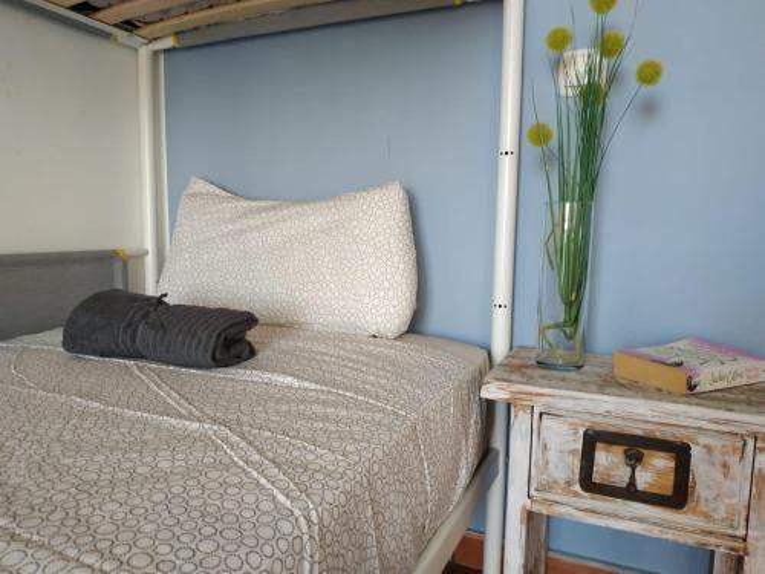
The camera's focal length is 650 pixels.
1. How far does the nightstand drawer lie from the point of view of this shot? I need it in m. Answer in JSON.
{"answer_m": 1.06}
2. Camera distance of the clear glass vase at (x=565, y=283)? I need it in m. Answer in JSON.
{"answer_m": 1.21}
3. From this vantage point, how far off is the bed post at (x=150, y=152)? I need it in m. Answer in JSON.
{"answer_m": 1.86}
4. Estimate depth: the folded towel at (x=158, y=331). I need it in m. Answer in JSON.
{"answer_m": 1.17}
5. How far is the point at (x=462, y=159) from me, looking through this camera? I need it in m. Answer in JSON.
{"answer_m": 1.52}
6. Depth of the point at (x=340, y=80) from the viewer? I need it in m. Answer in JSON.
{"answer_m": 1.64}
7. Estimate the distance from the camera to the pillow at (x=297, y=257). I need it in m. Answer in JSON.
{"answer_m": 1.49}
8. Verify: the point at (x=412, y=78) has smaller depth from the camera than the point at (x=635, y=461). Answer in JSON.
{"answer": false}
